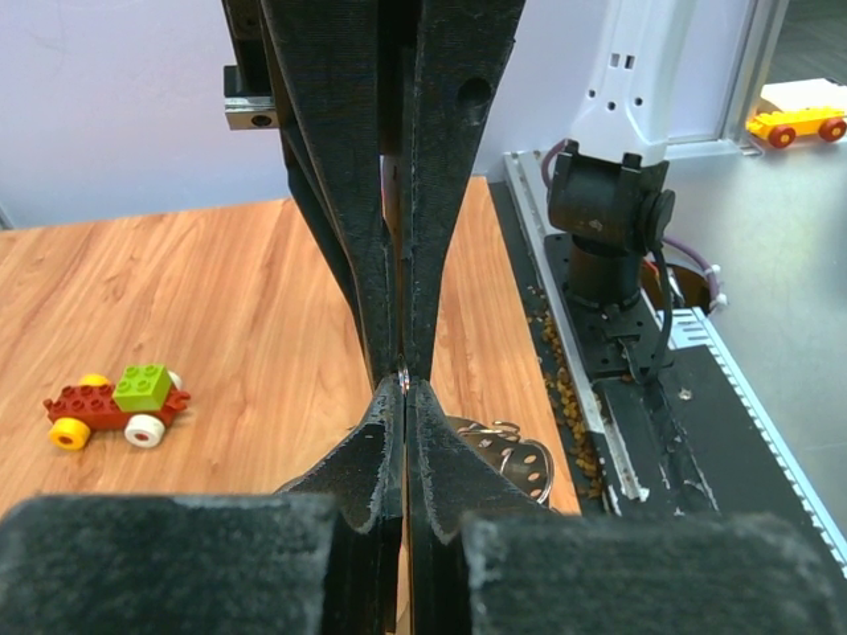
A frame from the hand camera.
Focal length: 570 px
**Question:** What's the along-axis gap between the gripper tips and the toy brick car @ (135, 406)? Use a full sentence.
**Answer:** To be level with the toy brick car @ (135, 406), the gripper must still advance 14.6 cm.

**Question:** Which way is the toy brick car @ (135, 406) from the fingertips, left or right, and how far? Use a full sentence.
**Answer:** The arm's lateral step to align the jaws with the toy brick car @ (135, 406) is 21.4 cm to the left.

